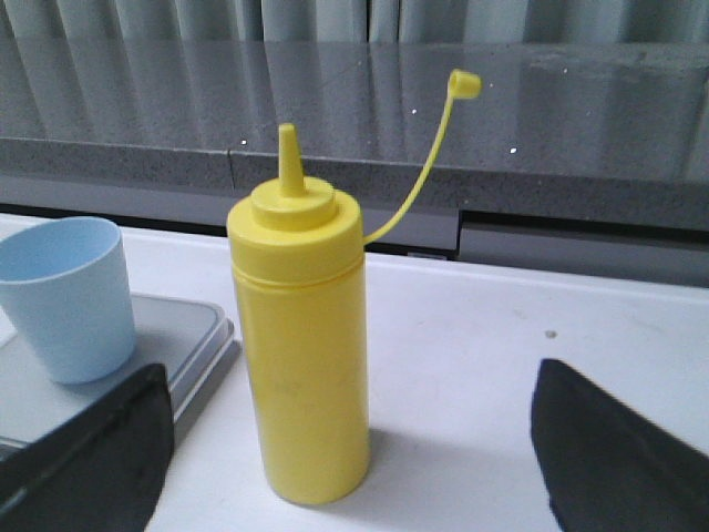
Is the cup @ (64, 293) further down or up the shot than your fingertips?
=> up
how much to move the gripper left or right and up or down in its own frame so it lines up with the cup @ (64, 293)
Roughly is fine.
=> left: 162 mm, down: 56 mm
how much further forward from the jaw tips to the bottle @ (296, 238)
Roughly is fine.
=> about 119 mm
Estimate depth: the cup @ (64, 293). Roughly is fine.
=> about 302 mm
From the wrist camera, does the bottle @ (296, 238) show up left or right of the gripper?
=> left
